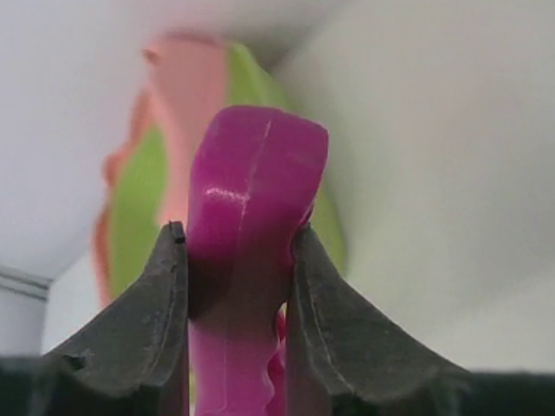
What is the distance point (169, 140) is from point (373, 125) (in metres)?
0.19

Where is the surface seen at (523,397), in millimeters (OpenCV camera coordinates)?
(13, 10, 35)

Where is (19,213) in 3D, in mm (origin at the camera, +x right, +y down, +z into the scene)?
(-396, 7, 950)

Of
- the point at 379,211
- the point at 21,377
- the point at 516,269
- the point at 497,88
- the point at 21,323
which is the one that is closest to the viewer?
the point at 21,377

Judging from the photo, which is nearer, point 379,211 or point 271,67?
point 379,211

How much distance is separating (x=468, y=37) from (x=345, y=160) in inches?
6.09

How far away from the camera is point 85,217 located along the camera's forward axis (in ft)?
3.19

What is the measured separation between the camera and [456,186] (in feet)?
1.60

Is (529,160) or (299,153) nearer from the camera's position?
(299,153)

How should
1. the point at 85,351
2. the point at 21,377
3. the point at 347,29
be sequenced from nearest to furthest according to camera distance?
the point at 21,377
the point at 85,351
the point at 347,29

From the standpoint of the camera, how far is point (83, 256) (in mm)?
1029

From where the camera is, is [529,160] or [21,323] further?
[21,323]

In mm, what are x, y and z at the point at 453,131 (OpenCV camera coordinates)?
(141, -62, 508)

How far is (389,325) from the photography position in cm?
9.0

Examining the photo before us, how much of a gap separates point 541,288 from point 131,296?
363 mm

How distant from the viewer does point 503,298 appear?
0.43m

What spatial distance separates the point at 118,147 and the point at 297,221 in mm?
779

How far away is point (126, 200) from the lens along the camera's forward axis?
2.598ft

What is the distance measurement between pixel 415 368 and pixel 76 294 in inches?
38.56

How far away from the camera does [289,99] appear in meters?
0.71

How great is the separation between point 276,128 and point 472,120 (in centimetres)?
40.5

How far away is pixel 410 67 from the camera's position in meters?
0.57

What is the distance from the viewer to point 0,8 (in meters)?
0.68
